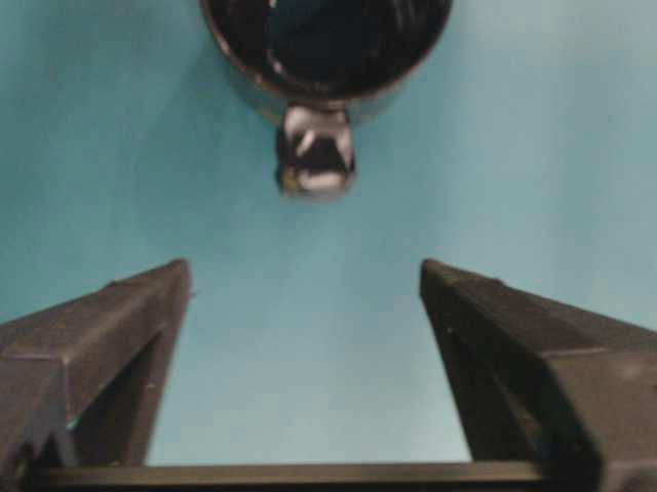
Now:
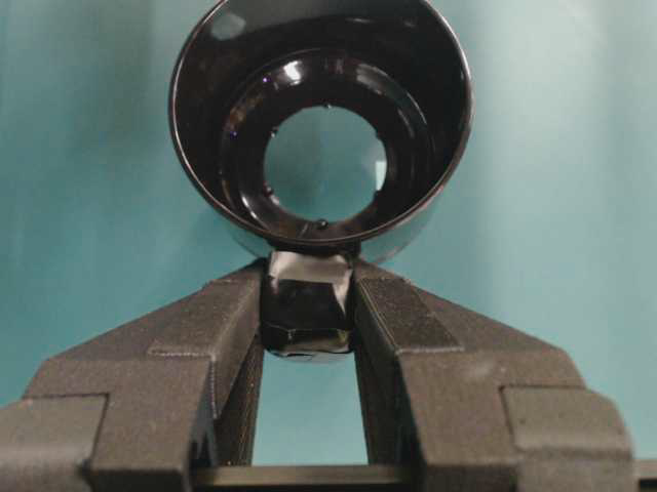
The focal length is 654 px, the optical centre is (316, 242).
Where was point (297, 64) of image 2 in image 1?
out of view
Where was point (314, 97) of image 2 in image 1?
out of view
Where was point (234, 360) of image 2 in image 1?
on the gripper
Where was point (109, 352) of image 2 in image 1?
on the gripper
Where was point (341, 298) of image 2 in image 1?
moved
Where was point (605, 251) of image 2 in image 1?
out of view
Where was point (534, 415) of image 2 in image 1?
on the gripper
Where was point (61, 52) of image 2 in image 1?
out of view
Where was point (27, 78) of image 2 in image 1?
out of view
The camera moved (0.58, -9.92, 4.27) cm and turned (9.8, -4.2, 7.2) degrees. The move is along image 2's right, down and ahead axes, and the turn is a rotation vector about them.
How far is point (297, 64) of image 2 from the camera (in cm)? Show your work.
Same point in image 1: out of view, so can't triangulate
Depth ~ 17.5 cm
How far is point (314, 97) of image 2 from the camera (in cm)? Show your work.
Same point in image 1: out of view, so can't triangulate
Depth ~ 18.0 cm
